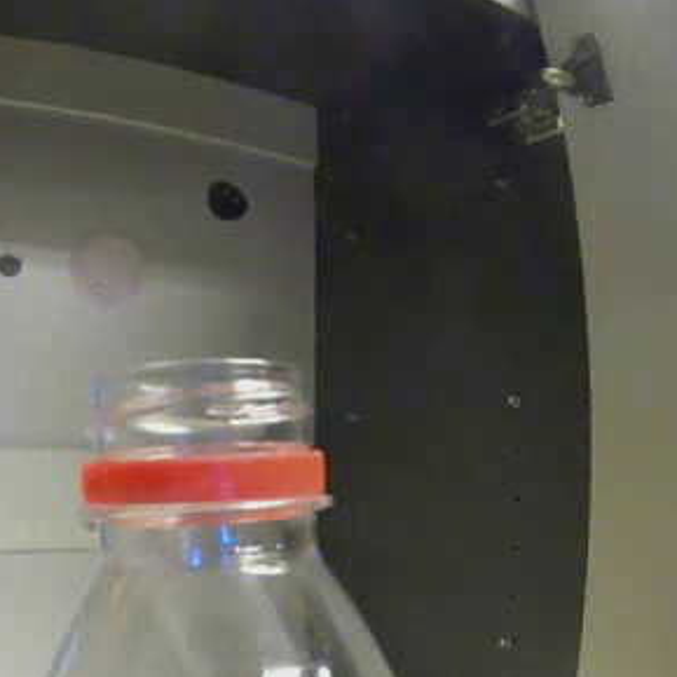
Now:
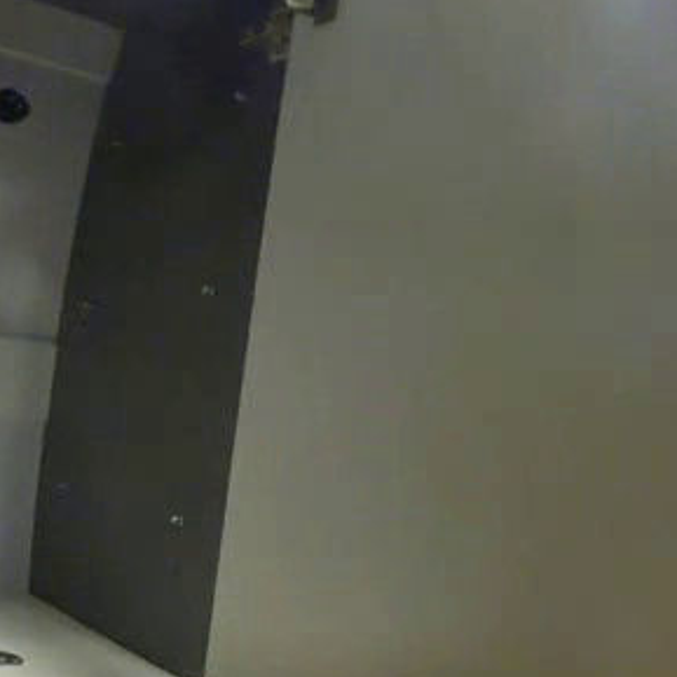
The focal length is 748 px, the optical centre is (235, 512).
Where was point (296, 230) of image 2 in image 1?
[621, 337]
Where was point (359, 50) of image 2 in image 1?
[643, 134]
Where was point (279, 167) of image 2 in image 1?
[582, 267]
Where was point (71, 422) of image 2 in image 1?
[357, 540]
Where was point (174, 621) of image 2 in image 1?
out of view
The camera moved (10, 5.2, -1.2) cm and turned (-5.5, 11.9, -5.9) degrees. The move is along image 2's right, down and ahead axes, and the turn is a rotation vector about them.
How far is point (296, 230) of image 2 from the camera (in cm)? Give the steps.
Same point in image 1: (621, 337)
Lens distortion: too large to triangulate
Estimated depth ≈ 36.5 cm
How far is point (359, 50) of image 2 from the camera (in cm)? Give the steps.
Same point in image 1: (643, 134)
Lens distortion: too large to triangulate
Estimated depth ≈ 33.1 cm
